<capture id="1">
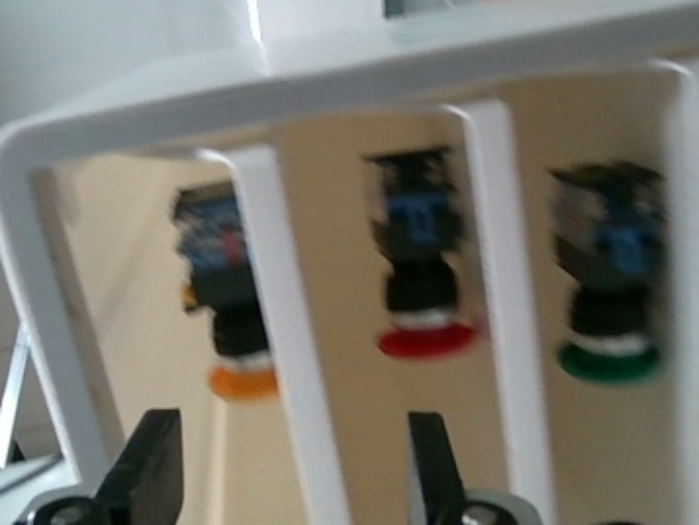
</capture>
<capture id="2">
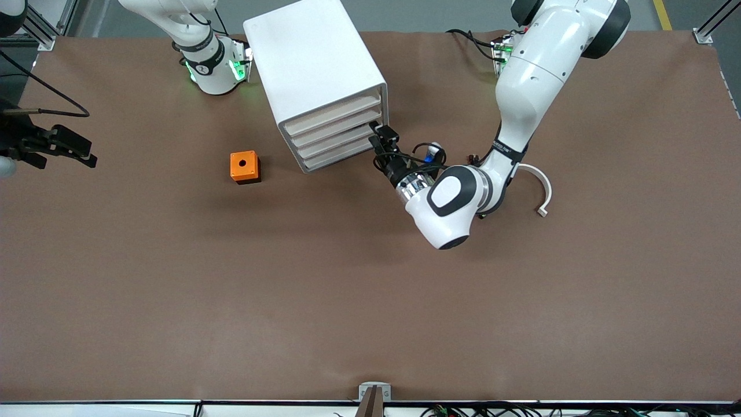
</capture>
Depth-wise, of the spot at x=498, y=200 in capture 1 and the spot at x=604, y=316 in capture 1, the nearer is the spot at x=498, y=200 in capture 1.
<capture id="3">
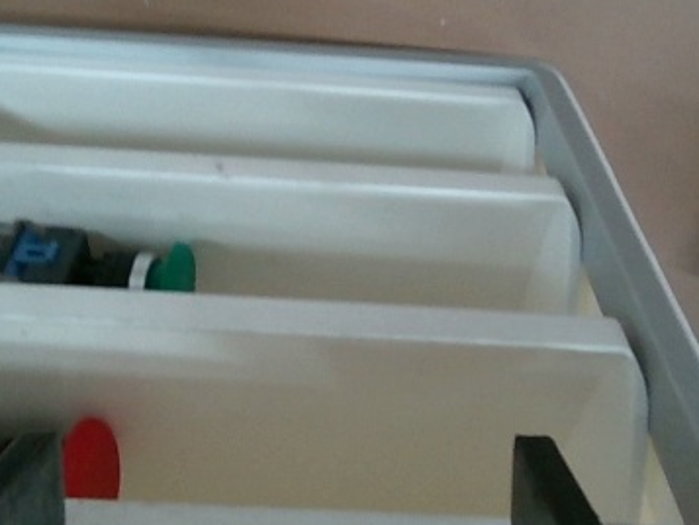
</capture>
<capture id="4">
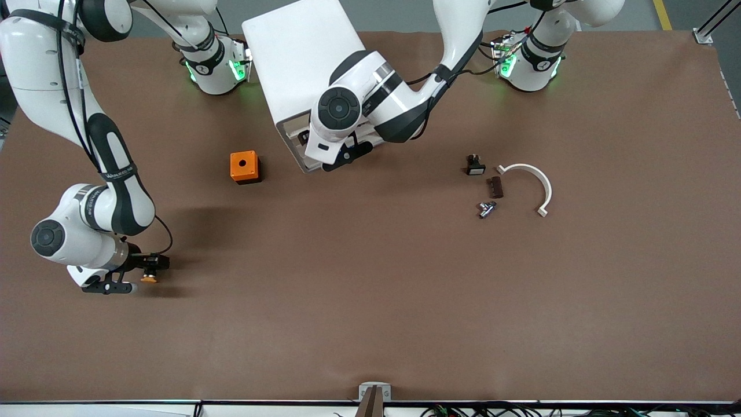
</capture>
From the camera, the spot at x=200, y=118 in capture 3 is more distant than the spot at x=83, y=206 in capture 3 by 4.5 cm.
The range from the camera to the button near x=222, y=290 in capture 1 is 26.7 cm.
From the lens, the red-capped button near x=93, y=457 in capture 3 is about 23.4 cm away.
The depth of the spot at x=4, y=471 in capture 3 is 13.4 cm.
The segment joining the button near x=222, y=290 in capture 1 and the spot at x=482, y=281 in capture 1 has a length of 9.3 cm.
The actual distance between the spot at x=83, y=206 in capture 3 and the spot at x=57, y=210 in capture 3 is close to 1.0 cm.
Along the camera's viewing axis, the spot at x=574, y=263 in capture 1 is 28.2 cm out.
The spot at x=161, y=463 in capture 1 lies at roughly 15.0 cm from the camera.
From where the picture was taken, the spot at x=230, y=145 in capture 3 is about 31.8 cm away.
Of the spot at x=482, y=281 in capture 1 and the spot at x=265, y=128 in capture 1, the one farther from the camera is the spot at x=482, y=281 in capture 1.
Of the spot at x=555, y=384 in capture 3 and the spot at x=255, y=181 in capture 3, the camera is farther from the spot at x=255, y=181 in capture 3.
